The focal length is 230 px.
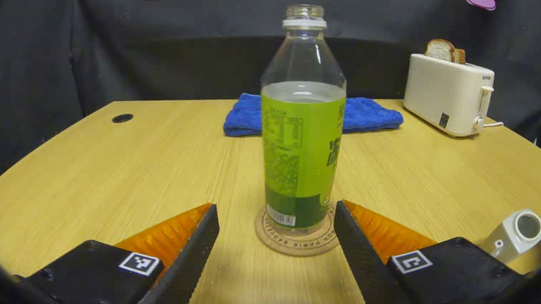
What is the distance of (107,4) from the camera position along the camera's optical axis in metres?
0.40

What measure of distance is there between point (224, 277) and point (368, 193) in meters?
0.17

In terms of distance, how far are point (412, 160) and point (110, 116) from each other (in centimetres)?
60.1

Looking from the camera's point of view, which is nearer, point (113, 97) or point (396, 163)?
point (396, 163)

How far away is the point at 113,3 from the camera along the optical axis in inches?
15.80

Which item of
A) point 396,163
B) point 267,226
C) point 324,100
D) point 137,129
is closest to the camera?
point 324,100

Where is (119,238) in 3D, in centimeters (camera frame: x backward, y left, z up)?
(-16.5, 13.7, -9.8)

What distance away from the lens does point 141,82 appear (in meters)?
0.53

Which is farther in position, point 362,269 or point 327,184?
point 327,184

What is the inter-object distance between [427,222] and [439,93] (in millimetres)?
314

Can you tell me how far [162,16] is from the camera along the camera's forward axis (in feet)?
1.41

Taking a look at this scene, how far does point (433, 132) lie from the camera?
1.241 feet

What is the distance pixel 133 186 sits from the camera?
0.771ft

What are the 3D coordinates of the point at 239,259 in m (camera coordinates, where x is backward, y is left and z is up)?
(-0.163, 0.024, -0.098)

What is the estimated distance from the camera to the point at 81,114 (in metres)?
0.57

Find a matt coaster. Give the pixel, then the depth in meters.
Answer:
[297, 232], 0.181 meters

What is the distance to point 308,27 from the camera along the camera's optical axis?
0.387 ft

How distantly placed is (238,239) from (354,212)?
0.333ft
